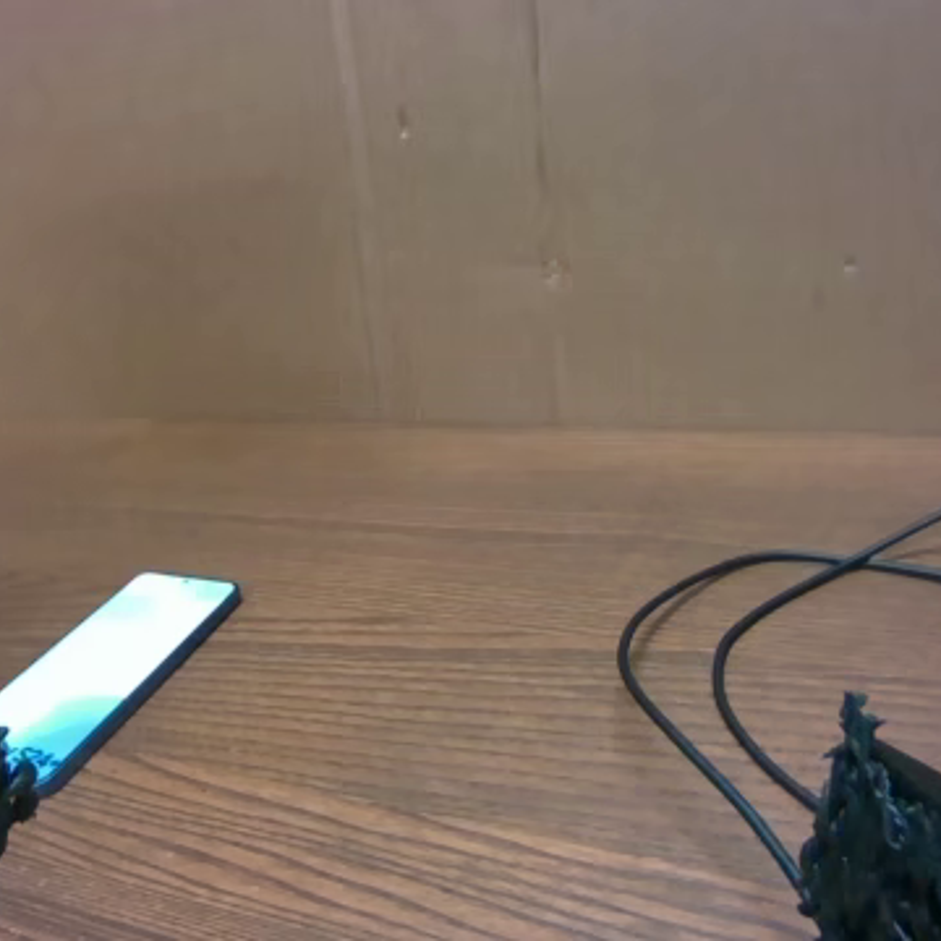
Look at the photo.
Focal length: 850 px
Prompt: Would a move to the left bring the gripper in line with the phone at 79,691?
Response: Yes.

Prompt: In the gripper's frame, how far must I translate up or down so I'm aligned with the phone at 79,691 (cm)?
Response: Down: 20.1 cm.

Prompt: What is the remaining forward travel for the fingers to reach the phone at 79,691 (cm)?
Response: Roughly 25.8 cm.

